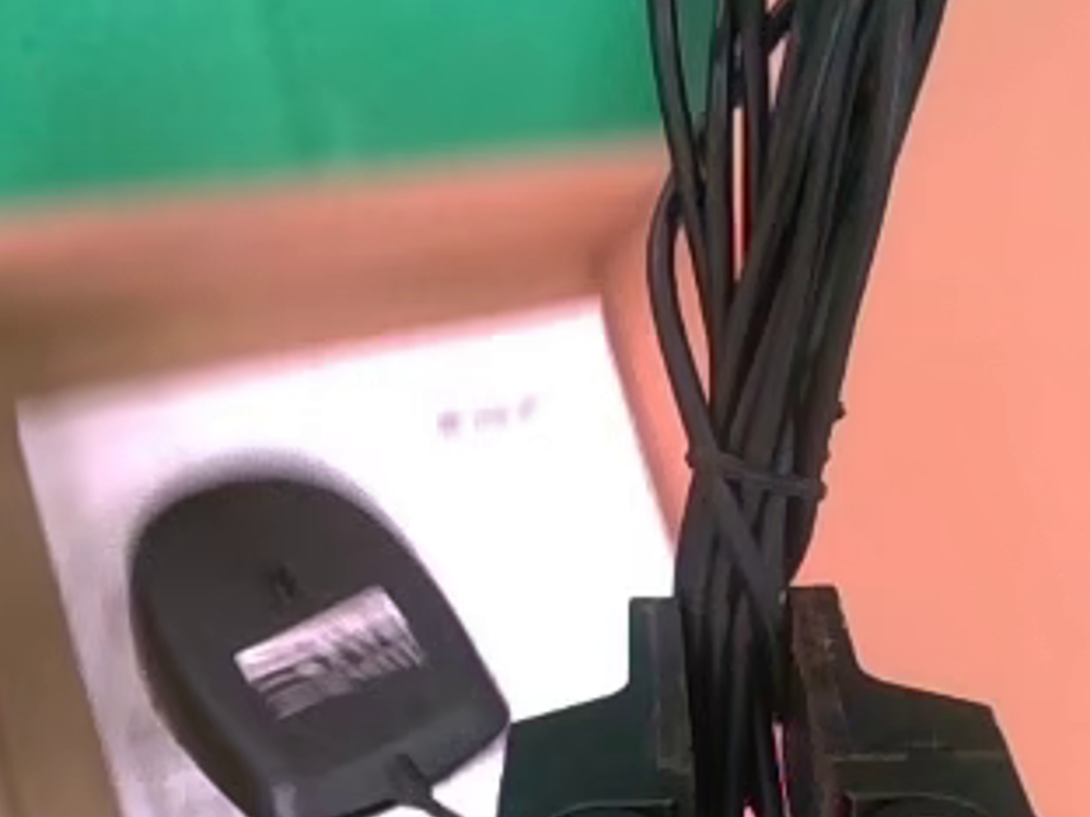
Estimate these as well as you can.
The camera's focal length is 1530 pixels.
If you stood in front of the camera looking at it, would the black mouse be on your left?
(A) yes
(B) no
(B)
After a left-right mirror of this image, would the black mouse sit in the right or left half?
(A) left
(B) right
(B)
